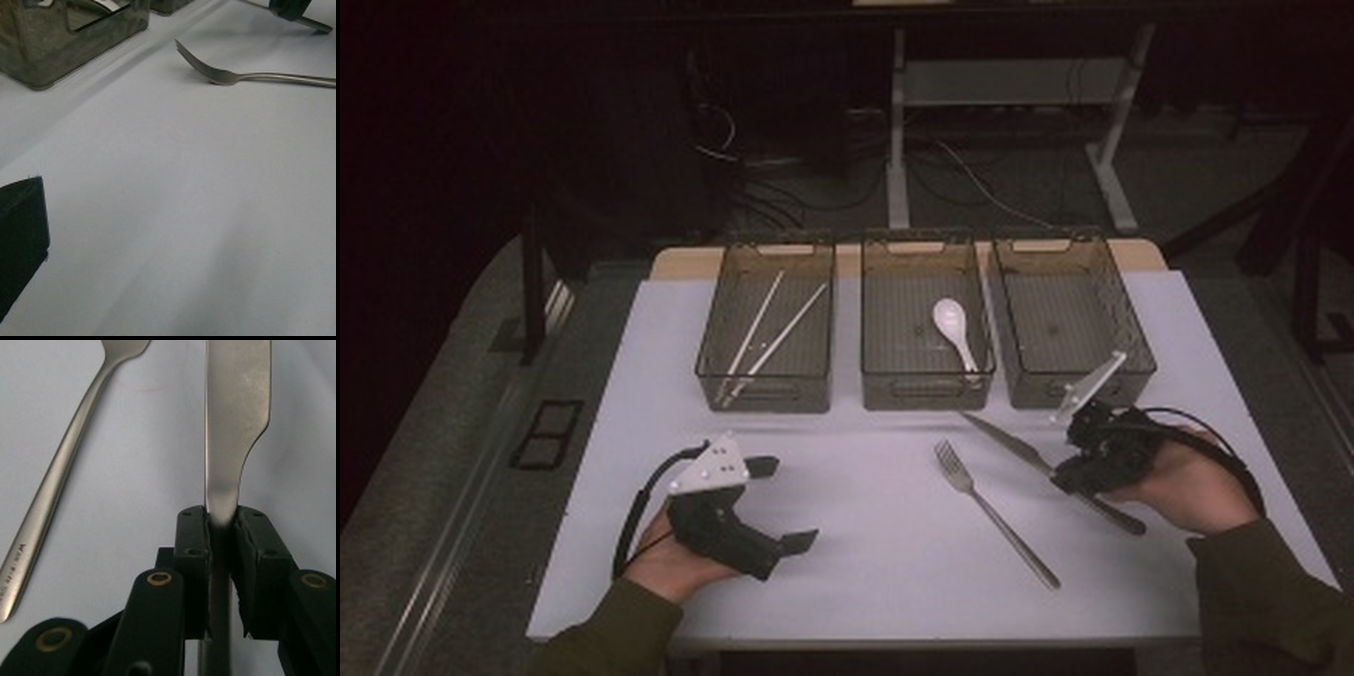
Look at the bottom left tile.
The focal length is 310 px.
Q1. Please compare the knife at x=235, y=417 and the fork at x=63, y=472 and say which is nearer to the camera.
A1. The knife sits closer.

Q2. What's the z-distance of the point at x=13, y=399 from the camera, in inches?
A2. It's about 5.6 in away.

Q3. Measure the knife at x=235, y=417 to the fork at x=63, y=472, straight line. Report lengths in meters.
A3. Roughly 0.084 m.

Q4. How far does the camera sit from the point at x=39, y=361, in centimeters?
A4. Approximately 14.3 cm.

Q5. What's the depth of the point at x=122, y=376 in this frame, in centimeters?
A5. Maybe 13.8 cm.

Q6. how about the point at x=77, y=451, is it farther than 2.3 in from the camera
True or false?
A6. true

